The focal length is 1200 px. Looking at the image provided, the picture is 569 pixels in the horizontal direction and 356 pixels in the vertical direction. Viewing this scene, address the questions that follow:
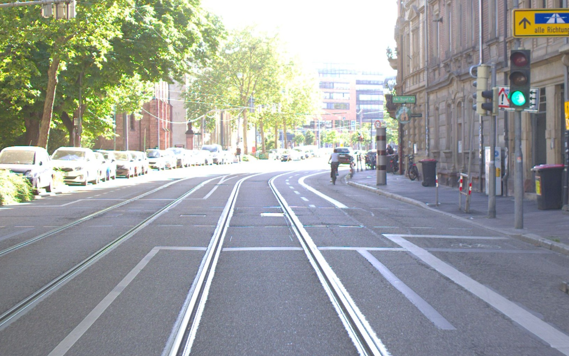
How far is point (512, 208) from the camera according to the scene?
98.2 ft

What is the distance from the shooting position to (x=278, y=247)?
1826 cm

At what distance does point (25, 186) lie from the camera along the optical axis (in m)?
35.0

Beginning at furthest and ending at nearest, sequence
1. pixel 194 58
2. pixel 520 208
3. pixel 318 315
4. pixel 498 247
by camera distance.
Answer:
pixel 194 58, pixel 520 208, pixel 498 247, pixel 318 315

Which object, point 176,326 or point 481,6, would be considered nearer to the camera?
point 176,326

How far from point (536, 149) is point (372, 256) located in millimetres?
17275

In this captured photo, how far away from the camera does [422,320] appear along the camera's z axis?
1059 cm

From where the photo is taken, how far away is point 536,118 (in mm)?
33168

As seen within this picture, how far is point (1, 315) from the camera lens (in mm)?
11009

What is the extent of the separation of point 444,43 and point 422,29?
6.22 metres

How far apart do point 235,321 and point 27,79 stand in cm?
4825

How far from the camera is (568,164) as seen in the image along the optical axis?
28476mm

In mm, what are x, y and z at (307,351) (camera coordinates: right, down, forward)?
(172, 1302, 9077)

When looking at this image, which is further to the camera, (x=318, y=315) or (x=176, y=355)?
(x=318, y=315)

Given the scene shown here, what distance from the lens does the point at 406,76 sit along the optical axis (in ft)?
218

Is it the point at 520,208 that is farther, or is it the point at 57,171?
the point at 57,171

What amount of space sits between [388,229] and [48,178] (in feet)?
66.0

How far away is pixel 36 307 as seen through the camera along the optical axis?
38.4 feet

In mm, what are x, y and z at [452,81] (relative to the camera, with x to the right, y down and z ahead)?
(6477, -3689, 45982)

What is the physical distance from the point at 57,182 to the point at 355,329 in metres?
32.5

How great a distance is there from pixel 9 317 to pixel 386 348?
3.66 metres

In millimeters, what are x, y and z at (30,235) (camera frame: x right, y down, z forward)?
(-4368, 990, 20584)

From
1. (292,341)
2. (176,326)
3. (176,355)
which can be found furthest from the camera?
(176,326)
